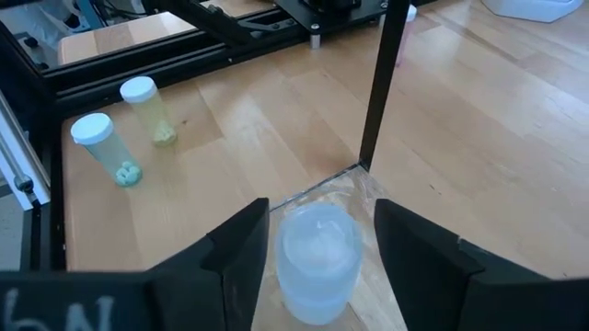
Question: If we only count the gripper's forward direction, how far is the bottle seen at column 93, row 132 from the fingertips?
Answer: 11.1 cm

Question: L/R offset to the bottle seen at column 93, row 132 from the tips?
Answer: left by 15.4 cm

